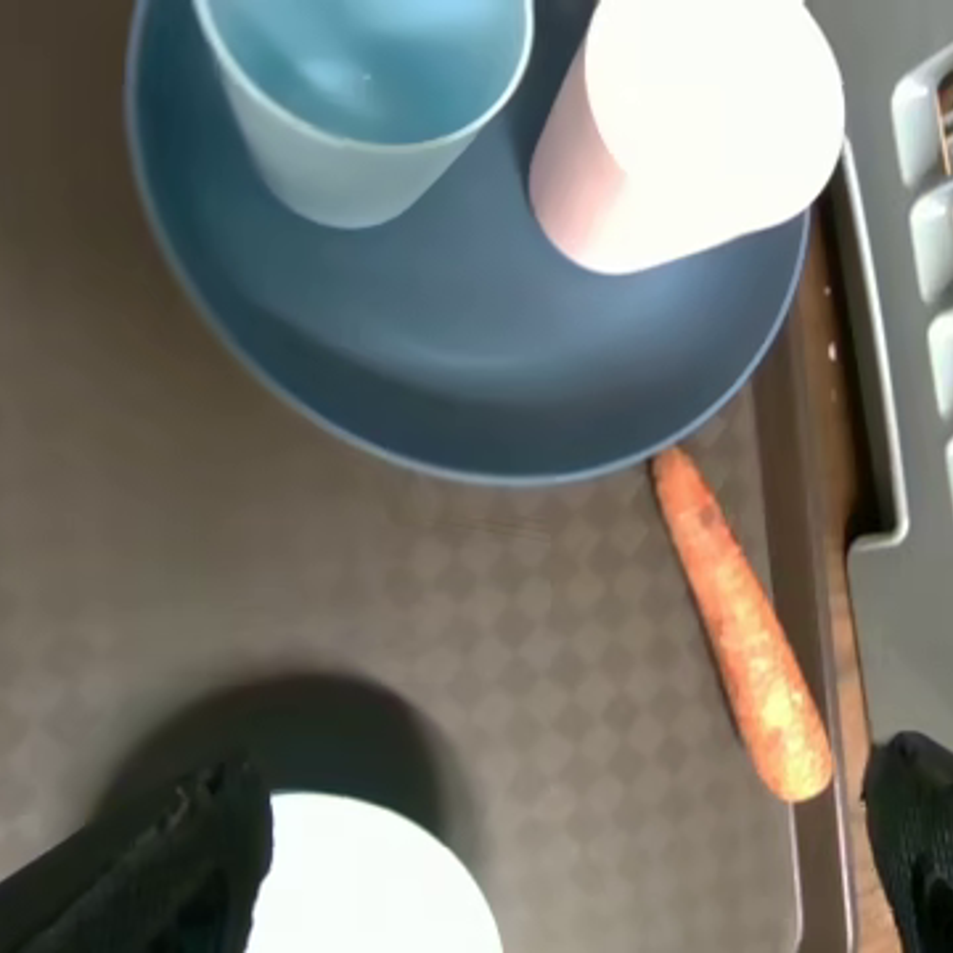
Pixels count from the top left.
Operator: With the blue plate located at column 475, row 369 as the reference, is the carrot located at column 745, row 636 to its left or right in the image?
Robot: right
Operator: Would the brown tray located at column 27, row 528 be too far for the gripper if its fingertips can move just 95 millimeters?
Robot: yes
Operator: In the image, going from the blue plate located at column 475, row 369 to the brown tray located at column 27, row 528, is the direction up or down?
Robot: down
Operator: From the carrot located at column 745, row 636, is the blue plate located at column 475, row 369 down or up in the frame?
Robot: up
